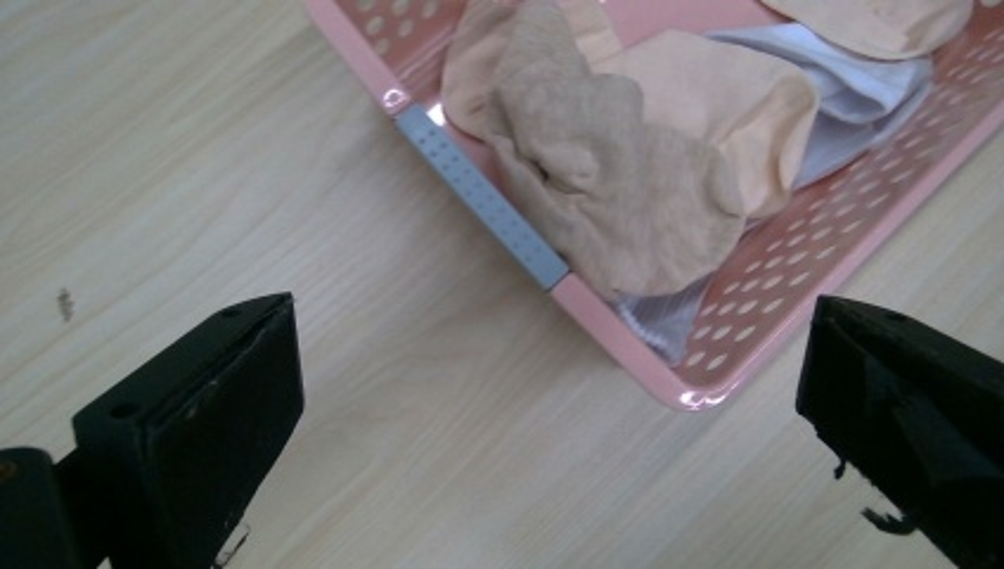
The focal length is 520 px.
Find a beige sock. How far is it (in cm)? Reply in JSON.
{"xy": [621, 186], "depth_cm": 20.4}
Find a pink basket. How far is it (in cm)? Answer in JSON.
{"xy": [803, 250], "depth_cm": 21.0}
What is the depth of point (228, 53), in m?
0.26
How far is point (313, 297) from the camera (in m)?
0.25
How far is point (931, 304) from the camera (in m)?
0.27
